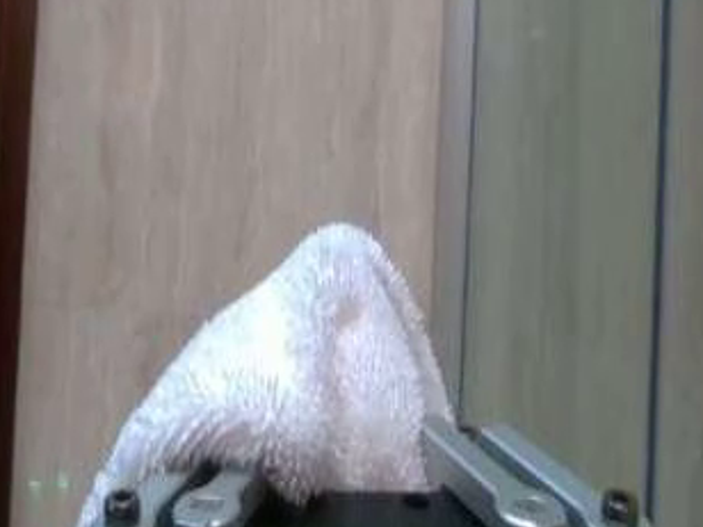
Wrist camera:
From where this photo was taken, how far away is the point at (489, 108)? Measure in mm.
946 millimetres
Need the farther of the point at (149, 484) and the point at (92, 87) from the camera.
the point at (92, 87)
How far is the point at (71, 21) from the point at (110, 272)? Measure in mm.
226 millimetres
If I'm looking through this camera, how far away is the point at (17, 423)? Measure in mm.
839 millimetres
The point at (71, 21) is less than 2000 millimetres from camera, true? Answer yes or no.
yes
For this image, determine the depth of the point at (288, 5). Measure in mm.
898 millimetres
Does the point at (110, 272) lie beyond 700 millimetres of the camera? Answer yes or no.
yes
